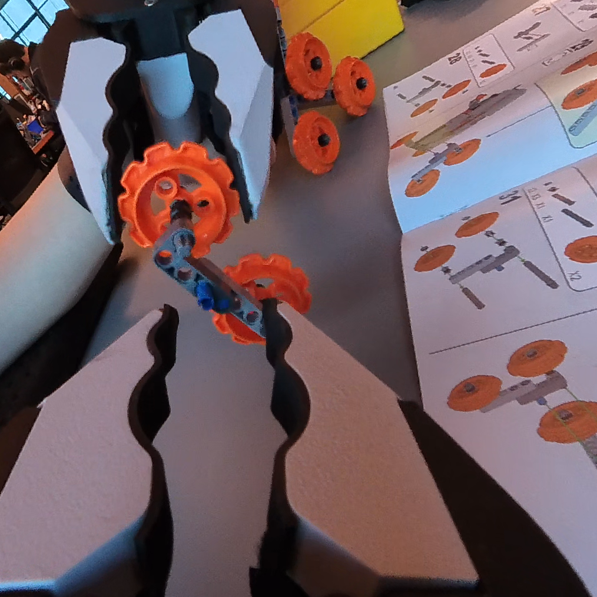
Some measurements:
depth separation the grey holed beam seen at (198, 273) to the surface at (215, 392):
0.088 meters
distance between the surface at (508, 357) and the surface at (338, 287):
0.095 meters
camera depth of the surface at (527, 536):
0.072 meters
